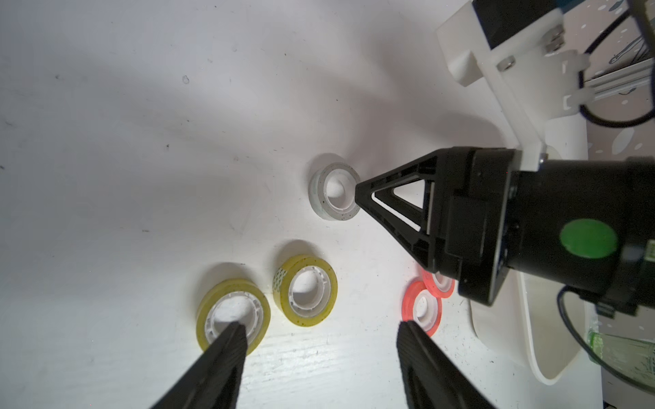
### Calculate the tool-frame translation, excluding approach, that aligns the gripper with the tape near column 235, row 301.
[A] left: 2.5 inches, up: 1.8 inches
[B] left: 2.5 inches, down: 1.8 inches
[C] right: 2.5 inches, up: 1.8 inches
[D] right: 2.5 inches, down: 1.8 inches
[B]

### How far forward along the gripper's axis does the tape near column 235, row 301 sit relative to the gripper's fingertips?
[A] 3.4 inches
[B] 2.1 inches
[B]

